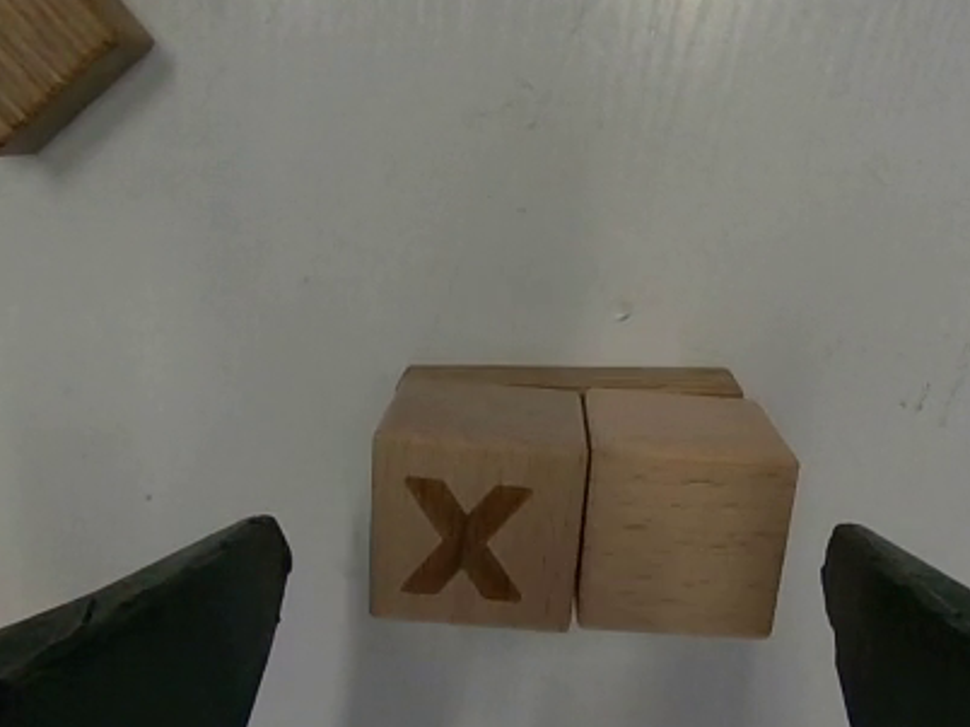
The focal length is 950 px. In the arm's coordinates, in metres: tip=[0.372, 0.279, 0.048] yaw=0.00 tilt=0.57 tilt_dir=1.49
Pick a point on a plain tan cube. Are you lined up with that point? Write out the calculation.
Plain tan cube: at (696, 477)
Where the gripper would land: (549, 542)
Offset right in the picture ≈ 0.020 m
Offset up in the picture ≈ 0.015 m
Picture right, in the arm's axes = (cos(yaw), sin(yaw)) = (cos(0.00), sin(0.00)) = (1.000, 0.000)
Picture up, in the arm's axes = (-sin(yaw), cos(yaw)) = (0.000, 1.000)
Move = offset right × picture right + offset up × picture up = 0.020 × (1.000, 0.000) + 0.015 × (0.000, 1.000) = (0.020, 0.015) m
New position = tip + move = (0.372, 0.279) + (0.020, 0.015) = (0.392, 0.294) m
Distance to move = √(0.020² + 0.015²) = 0.025 m
Lined up (within 0.02 m)? 0.025 ≥ 0.02, so no
